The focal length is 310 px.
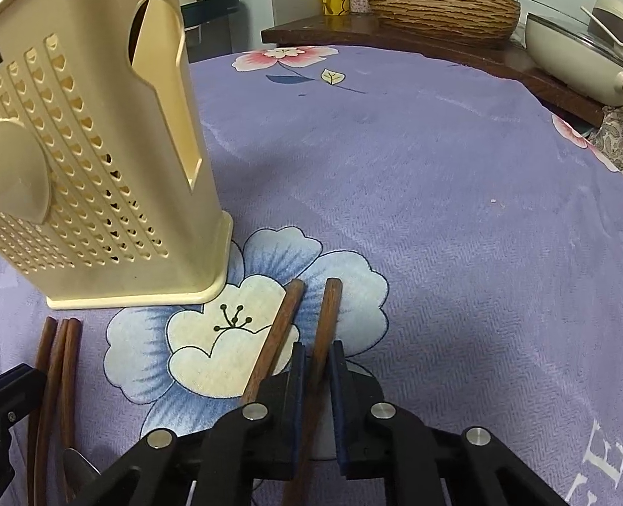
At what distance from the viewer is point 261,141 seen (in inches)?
9.33

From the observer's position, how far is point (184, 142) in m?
0.12

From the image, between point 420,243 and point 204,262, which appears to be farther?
point 420,243

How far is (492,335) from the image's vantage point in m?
0.12

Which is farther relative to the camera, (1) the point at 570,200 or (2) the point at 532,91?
(2) the point at 532,91

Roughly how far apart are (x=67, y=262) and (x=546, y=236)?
0.884ft

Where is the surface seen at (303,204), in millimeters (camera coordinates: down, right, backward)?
(-29, -5, -185)

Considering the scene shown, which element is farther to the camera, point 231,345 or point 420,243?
point 420,243

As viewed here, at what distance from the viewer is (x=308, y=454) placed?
10.1cm

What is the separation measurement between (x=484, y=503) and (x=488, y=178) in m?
0.20

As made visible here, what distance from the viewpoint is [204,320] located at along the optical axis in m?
0.14

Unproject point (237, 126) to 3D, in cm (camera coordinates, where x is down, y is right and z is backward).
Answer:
(-11.3, -6.5, -25.7)

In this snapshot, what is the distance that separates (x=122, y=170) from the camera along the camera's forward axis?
0.274ft

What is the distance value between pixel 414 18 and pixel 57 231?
2.301ft

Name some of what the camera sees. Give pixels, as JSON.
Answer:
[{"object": "cream pan", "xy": [608, 60]}, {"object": "woven basket", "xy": [441, 5]}]

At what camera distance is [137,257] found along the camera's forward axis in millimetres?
120

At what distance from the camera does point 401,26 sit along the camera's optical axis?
1.758 ft

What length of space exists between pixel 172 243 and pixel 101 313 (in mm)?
79
